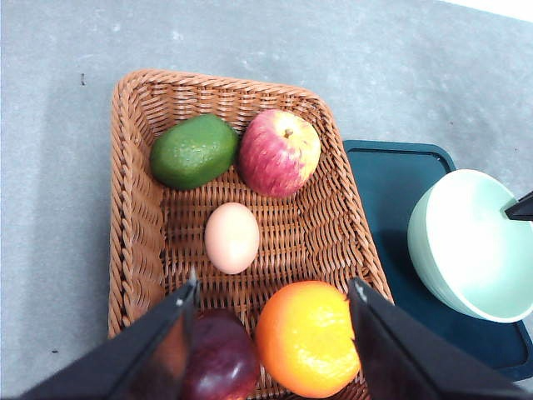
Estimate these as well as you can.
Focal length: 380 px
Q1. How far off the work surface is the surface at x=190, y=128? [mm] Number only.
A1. 66

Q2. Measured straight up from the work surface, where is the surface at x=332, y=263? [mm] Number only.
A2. 29

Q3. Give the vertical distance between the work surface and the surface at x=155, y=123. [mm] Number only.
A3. 29

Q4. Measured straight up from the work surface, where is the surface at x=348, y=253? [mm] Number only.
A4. 46

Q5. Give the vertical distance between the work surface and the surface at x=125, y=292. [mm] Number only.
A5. 63

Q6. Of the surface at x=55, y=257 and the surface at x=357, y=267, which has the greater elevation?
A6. surface at x=357, y=267

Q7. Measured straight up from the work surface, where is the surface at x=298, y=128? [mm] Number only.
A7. 76

